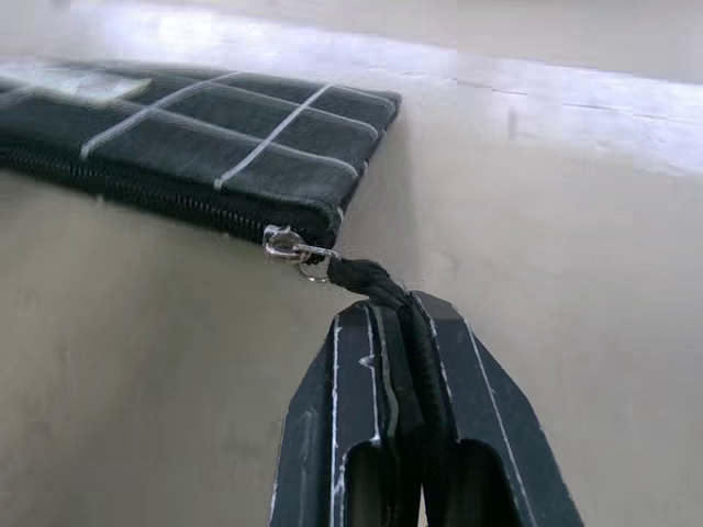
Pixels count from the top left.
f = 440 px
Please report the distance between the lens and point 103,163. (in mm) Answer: 131mm
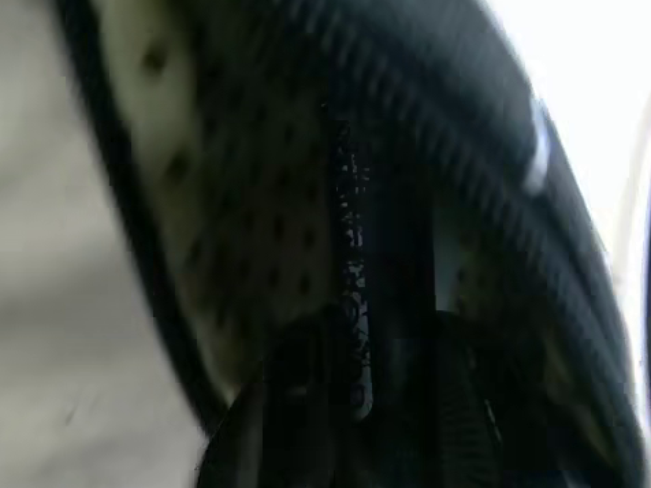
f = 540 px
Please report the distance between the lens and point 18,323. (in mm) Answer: 104mm
